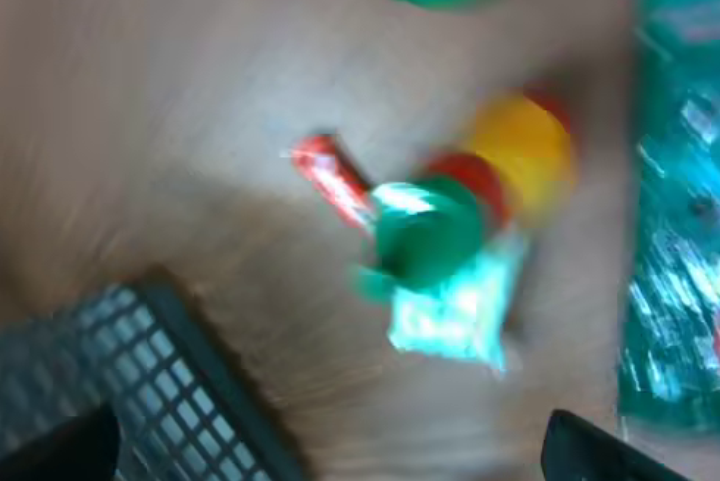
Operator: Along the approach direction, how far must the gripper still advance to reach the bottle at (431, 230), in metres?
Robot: roughly 0.105 metres
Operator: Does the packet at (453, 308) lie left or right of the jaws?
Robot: right
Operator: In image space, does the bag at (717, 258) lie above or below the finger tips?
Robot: above
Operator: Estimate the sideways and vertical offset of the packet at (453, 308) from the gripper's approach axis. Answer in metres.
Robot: 0.076 metres right / 0.083 metres down
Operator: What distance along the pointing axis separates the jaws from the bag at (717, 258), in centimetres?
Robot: roughly 13.9 centimetres
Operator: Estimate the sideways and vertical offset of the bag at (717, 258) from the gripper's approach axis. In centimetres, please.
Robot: 18.9 centimetres right / 2.5 centimetres down
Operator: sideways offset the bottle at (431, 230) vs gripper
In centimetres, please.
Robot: 3.9 centimetres right
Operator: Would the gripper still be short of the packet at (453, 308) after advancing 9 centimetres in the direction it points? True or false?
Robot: true
